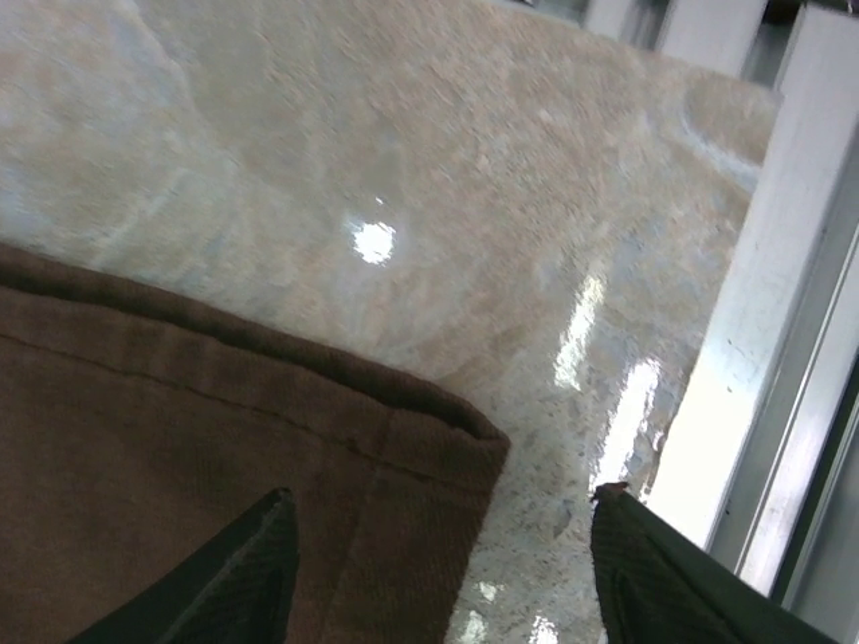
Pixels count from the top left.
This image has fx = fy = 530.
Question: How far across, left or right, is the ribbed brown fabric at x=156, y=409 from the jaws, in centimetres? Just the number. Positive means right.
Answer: -6.1

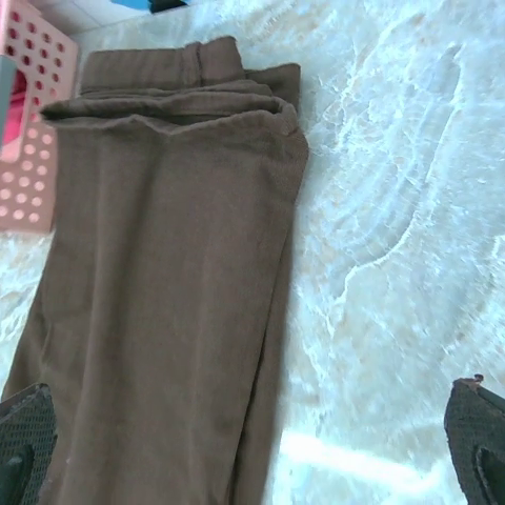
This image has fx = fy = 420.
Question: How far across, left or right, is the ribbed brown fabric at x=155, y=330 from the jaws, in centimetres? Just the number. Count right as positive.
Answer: -6.5

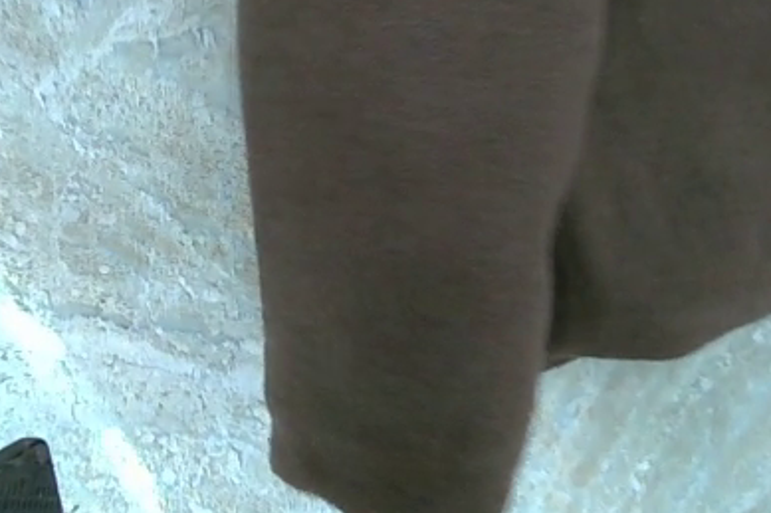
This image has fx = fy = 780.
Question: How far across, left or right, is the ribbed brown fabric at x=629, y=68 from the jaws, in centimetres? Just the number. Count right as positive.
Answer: 6.2

